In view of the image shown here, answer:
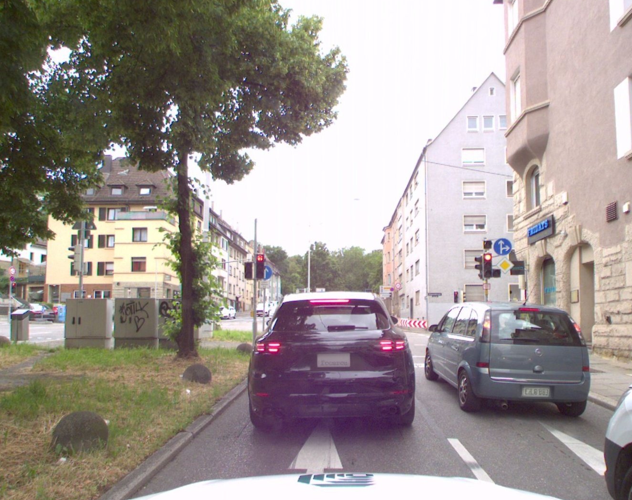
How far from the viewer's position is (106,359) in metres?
9.60

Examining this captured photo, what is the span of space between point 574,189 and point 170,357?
1192cm

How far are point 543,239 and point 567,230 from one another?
1438 millimetres

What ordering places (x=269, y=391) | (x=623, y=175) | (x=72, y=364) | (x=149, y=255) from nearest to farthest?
(x=269, y=391), (x=72, y=364), (x=623, y=175), (x=149, y=255)

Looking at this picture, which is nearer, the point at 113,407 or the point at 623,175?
the point at 113,407

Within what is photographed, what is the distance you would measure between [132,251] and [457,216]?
3196 centimetres

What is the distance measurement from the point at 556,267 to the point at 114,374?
12.8 m

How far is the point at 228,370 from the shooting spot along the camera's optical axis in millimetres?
9383

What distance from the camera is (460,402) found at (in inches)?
251

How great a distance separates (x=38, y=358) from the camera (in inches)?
419

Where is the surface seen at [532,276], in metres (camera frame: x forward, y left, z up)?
(16.11, -7.65, -0.97)

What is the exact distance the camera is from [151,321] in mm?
12648

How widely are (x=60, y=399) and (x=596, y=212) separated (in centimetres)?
1276

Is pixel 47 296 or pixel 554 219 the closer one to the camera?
pixel 554 219

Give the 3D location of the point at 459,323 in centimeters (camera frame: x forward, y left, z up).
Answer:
(705, -223, -114)

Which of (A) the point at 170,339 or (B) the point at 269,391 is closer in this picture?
(B) the point at 269,391

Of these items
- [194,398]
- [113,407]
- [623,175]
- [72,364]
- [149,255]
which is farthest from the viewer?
[149,255]

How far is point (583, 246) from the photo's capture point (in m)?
13.2

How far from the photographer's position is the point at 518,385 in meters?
5.94

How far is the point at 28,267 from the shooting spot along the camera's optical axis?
67417mm

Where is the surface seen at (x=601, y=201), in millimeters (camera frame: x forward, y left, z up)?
(12007, -7424, 1219)

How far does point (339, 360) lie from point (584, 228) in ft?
35.6

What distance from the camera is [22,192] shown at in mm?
9317
